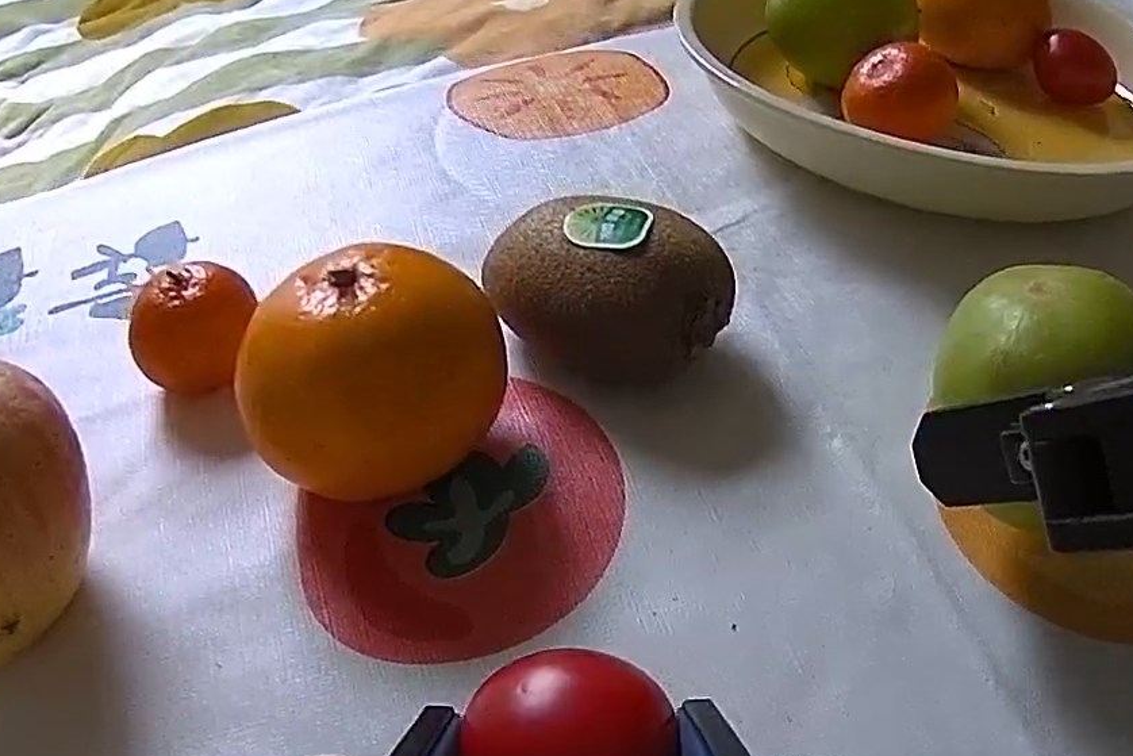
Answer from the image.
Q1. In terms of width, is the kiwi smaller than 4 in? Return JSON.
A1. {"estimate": true}

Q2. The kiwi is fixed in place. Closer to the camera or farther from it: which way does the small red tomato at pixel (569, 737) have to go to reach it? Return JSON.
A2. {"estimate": "farther"}

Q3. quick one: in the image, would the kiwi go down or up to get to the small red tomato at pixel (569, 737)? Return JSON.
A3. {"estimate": "down"}

